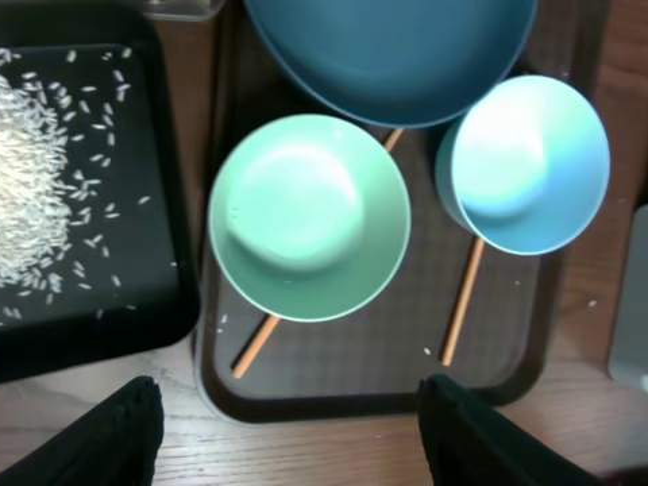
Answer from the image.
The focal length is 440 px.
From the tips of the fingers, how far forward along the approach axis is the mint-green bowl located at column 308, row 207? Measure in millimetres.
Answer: 208 millimetres
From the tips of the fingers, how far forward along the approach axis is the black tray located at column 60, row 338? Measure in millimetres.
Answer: 142 millimetres
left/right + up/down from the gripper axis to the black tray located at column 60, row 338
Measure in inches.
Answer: 5.4 inches left, 3.8 inches down
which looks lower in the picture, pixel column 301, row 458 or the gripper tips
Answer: pixel column 301, row 458
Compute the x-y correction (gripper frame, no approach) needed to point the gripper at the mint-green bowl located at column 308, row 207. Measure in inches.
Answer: 0.6 inches right, 1.4 inches down
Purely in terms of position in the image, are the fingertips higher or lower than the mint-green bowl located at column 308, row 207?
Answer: lower
